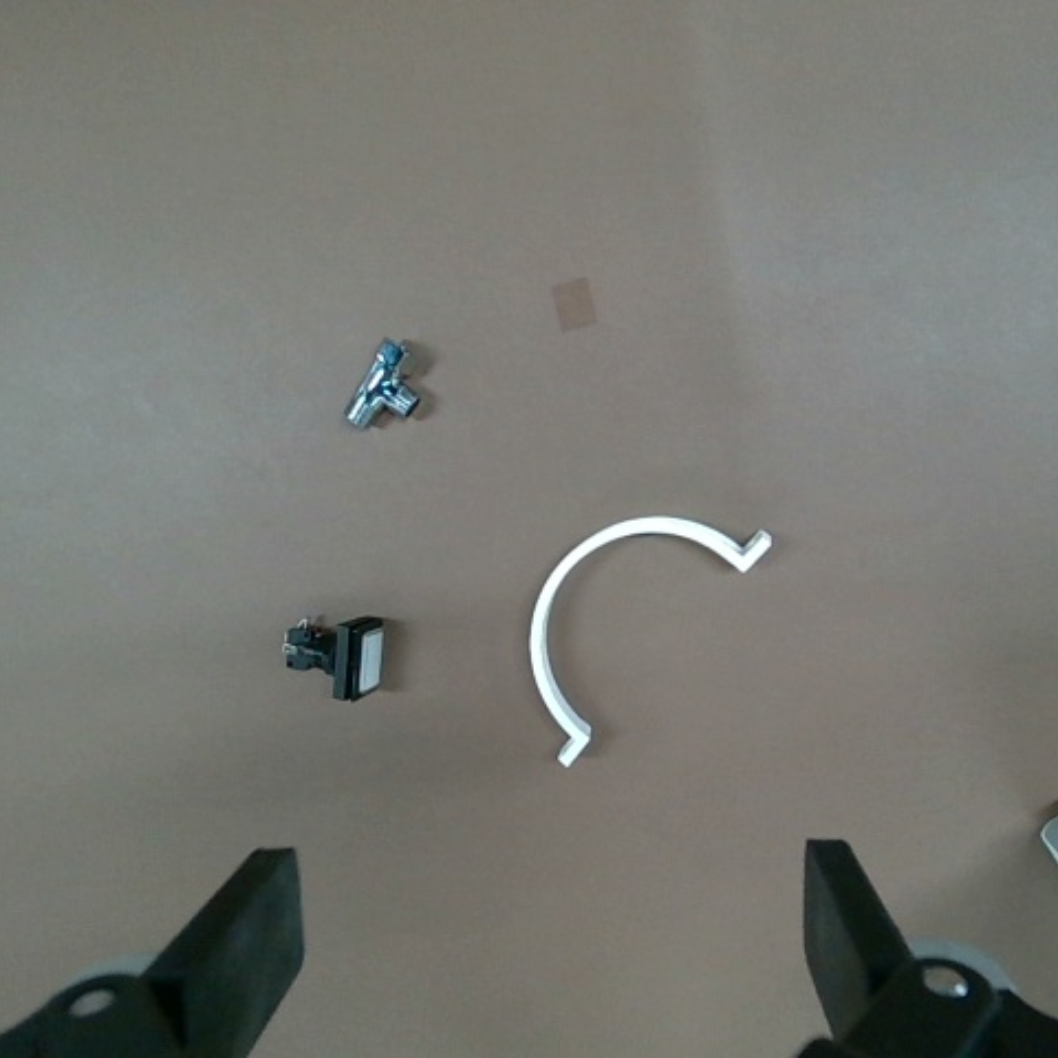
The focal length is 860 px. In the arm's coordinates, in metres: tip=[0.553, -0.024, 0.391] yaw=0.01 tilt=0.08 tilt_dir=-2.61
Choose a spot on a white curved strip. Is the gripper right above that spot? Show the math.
White curved strip: at (640, 527)
Spot straight below the gripper: (638, 556)
Offset right in the image ≈ 0.002 m
Offset up in the image ≈ 0.020 m
Image right, in the arm's axes = (cos(yaw), sin(yaw)) = (cos(0.01), sin(0.01)) = (1.000, 0.010)
Image up, in the arm's axes = (-sin(yaw), cos(yaw)) = (-0.010, 1.000)
Move = offset right × image right + offset up × image up = 0.002 × (1.000, 0.010) + 0.020 × (-0.010, 1.000) = (0.002, 0.020) m
Target = tip + move = (0.553, -0.024) + (0.002, 0.020) = (0.555, -0.004) m
Length of the move = √(0.002² + 0.020²) = 0.02010 m
Lined up (within 0.02 m)? 0.02010 ≥ 0.02, so no
